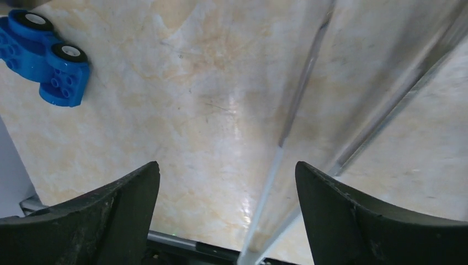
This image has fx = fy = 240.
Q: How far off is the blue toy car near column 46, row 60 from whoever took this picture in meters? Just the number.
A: 0.224
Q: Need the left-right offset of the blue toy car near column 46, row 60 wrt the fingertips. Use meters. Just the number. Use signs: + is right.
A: -0.174
